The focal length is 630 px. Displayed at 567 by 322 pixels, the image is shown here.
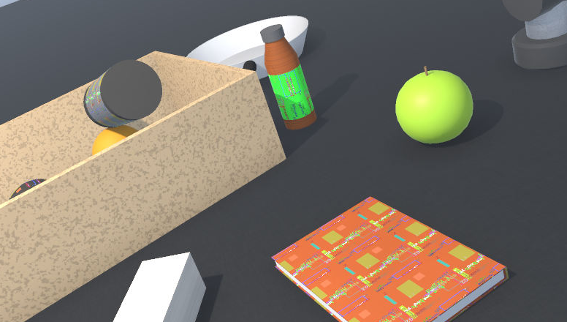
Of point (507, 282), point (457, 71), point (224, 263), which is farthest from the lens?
point (457, 71)

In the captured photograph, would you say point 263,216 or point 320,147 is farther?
point 320,147

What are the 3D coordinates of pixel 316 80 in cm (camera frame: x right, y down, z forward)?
(5.3, -12.8, 100.2)

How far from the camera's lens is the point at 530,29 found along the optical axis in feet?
2.59

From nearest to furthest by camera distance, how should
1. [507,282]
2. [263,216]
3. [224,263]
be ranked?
[507,282] < [224,263] < [263,216]

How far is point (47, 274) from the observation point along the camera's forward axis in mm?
654

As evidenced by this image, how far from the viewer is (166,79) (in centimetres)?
97.7

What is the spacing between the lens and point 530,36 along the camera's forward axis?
795 millimetres

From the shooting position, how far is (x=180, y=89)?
950 mm

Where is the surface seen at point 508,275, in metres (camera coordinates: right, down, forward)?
(0.175, 0.089, 0.492)

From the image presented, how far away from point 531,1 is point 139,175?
49.9 centimetres

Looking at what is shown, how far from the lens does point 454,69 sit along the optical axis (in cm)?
87.3

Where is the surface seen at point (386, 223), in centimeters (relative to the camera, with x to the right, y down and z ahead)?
(9.5, 5.8, 58.5)

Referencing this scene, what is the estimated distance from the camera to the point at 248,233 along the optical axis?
2.190ft

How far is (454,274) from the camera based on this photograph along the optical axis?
49.8 cm

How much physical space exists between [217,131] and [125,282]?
7.72 inches

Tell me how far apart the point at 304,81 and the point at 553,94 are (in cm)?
30.7

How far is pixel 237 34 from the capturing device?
126.1 cm

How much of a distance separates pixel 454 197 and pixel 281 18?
2.351 ft

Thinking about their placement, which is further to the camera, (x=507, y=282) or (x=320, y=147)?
(x=320, y=147)

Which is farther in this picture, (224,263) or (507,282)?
(224,263)

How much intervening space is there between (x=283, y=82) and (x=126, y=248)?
0.29 metres

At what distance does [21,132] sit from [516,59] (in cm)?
67.7
